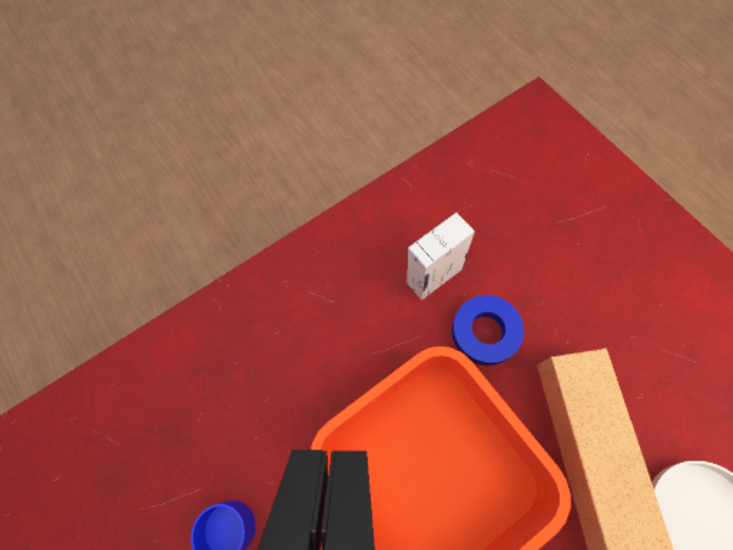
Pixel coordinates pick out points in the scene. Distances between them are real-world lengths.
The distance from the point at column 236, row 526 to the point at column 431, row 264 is 28.7 cm.
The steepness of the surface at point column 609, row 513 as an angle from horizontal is 0 degrees.
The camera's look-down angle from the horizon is 69 degrees.
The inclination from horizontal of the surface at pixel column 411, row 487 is 0 degrees.
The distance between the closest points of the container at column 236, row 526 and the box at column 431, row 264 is 25.2 cm.
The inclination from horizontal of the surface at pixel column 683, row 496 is 0 degrees.
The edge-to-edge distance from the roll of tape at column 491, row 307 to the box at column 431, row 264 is 3.2 cm.
